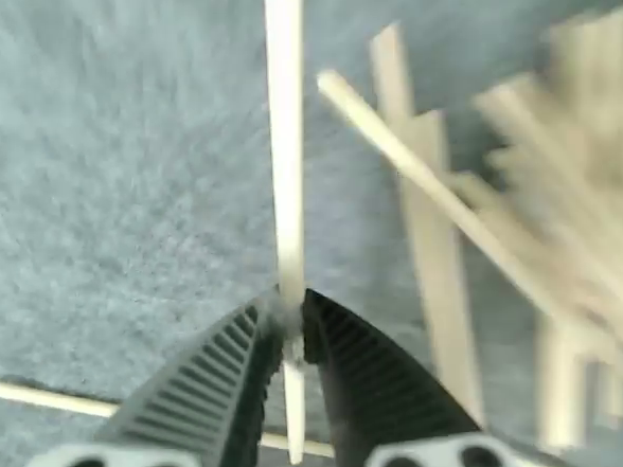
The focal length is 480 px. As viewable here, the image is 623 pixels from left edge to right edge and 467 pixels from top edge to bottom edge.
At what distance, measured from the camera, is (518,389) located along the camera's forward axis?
0.758 feet

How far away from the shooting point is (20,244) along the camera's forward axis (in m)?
0.185

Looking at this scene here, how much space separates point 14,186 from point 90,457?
0.138 metres

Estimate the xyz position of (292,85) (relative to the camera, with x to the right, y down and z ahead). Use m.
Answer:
(-0.003, -0.028, 0.090)

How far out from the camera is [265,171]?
0.586ft

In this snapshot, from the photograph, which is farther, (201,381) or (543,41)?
(543,41)

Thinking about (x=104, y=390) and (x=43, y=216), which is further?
(x=104, y=390)

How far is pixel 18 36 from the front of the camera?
0.154 meters

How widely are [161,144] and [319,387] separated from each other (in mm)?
127

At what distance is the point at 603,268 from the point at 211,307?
0.535ft

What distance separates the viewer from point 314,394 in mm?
222

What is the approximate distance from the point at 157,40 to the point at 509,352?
19.5cm

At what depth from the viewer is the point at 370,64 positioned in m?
0.163

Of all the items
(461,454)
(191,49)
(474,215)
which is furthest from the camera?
(474,215)

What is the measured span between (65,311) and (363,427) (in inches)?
6.27

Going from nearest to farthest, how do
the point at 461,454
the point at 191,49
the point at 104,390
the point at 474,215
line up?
the point at 461,454 < the point at 191,49 < the point at 474,215 < the point at 104,390

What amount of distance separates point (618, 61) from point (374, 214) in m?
0.099

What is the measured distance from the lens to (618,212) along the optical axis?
0.188 m

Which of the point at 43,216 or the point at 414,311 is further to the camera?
the point at 414,311

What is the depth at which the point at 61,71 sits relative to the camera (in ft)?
0.523

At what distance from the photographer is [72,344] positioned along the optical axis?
0.672 ft

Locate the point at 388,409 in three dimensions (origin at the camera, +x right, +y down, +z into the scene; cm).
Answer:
(1.4, 3.2, 8.7)

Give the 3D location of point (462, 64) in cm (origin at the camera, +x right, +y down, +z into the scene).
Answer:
(5.2, -5.8, 16.5)
